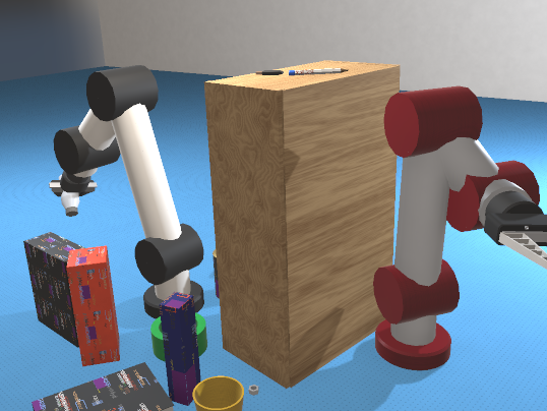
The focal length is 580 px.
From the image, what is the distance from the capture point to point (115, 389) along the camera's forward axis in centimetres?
96.3

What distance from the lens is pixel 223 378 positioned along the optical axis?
90.5 cm

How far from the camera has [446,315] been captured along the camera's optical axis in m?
1.22

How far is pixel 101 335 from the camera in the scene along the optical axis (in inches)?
41.65

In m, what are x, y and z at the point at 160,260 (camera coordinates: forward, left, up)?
(1.161, 0.231, -0.113)

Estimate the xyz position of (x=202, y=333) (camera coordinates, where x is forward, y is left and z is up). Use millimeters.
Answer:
(1094, 135, -242)

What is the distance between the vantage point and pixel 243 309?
1.03 metres

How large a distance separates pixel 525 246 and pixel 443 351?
13.74 inches

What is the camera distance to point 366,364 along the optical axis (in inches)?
41.98

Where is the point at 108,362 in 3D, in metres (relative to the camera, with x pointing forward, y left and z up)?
(1.082, 0.313, -0.298)

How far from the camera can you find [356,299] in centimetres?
109.1

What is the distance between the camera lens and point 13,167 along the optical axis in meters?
2.37

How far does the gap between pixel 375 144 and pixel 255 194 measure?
24.7 cm

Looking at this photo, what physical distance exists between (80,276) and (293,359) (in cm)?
40.0

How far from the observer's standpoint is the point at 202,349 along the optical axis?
110.1 cm

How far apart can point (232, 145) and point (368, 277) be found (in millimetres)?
379

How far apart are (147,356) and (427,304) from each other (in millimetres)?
525
